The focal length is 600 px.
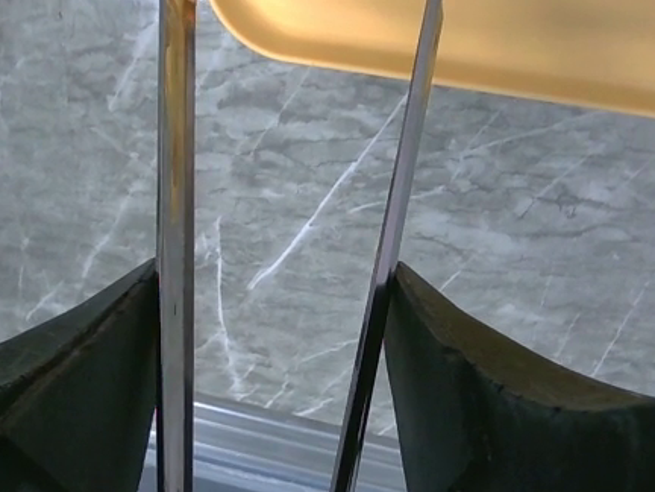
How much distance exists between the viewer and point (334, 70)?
238mm

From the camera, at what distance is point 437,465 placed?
0.09 metres

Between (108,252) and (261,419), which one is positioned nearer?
(108,252)

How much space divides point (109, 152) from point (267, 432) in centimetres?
22.1

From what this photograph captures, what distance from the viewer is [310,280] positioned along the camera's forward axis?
314 mm

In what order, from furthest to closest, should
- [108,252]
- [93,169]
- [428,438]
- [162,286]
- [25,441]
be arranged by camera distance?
[108,252]
[93,169]
[162,286]
[428,438]
[25,441]

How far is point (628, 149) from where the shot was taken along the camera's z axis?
0.804ft

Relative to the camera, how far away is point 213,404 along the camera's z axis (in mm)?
397

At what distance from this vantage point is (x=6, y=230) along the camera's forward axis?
31.9 centimetres

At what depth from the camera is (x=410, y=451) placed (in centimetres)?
11.5

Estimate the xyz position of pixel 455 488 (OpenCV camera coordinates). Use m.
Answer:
(0.017, 0.032, 0.083)

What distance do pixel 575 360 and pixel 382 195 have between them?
14.5 cm

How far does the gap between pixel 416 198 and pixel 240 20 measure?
0.364 feet

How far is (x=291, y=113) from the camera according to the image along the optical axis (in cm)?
25.2

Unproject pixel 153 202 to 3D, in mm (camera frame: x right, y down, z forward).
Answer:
(-87, -22, 294)

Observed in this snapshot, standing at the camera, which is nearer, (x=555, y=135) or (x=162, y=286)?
(x=162, y=286)

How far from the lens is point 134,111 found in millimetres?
261

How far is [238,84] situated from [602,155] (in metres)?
0.15

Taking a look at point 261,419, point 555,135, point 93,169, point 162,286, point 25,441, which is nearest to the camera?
point 25,441

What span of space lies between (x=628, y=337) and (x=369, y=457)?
0.601 ft

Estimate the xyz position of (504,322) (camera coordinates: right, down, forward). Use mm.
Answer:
(91, 39, 316)

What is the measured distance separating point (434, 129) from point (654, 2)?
9.0 cm

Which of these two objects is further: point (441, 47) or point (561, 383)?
point (441, 47)
